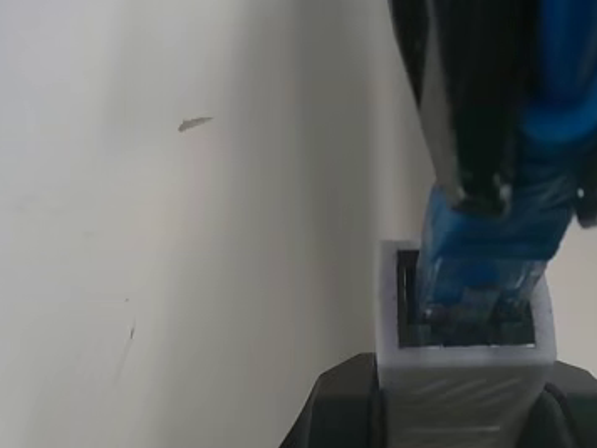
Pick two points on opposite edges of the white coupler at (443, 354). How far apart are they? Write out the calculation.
Real size ~ 2.0 cm
Edges: (376, 354), (555, 354)
Size in the image = 555 - 376 = 179 px
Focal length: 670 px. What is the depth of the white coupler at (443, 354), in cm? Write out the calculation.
Depth = focal length * real size / size in the image = 670 * 2.0 / 179 = 7.5 cm
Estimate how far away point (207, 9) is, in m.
0.15
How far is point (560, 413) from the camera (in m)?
0.08
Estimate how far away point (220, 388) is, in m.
0.11
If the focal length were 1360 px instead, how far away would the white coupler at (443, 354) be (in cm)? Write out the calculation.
Depth = focal length * real size / size in the image = 1360 * 2.0 / 179 = 15.2 cm
